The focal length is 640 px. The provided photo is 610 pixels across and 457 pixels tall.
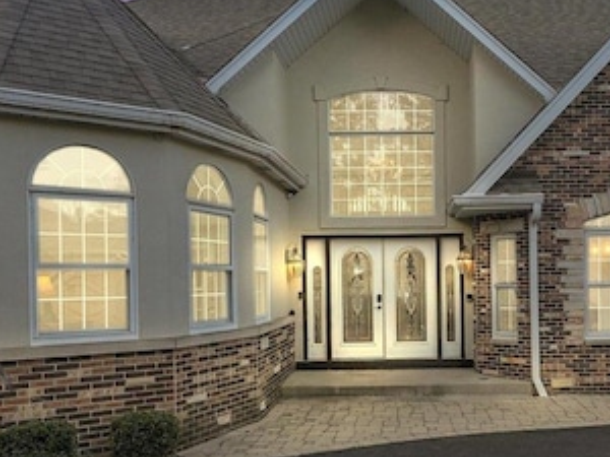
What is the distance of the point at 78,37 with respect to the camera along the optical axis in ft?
28.3

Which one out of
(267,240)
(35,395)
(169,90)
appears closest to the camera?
(35,395)

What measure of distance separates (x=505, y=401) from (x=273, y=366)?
12.2ft

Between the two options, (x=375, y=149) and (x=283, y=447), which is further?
(x=375, y=149)

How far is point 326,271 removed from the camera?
12584 millimetres

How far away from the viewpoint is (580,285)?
9798 mm

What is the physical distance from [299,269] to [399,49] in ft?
15.3

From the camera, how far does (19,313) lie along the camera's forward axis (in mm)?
7335

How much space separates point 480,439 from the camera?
758 cm

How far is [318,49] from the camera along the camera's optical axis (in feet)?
42.5

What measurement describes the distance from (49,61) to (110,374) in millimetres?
3581

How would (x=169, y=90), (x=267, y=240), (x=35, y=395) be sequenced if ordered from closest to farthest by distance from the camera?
1. (x=35, y=395)
2. (x=169, y=90)
3. (x=267, y=240)

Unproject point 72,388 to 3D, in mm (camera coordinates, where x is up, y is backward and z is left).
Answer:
(-1762, -7371, 2469)

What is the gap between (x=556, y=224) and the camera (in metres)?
9.92

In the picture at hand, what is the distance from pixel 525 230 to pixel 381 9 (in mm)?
5332

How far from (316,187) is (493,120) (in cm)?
360

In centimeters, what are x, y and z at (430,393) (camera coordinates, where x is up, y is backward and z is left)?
(-266, -1009, -203)

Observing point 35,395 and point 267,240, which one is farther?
point 267,240

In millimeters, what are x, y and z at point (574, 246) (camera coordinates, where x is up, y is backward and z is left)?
(-283, -9853, -4342)

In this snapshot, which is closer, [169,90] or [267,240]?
[169,90]

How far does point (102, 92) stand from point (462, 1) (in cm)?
944

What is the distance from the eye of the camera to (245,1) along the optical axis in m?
16.4

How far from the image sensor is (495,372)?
10.5m
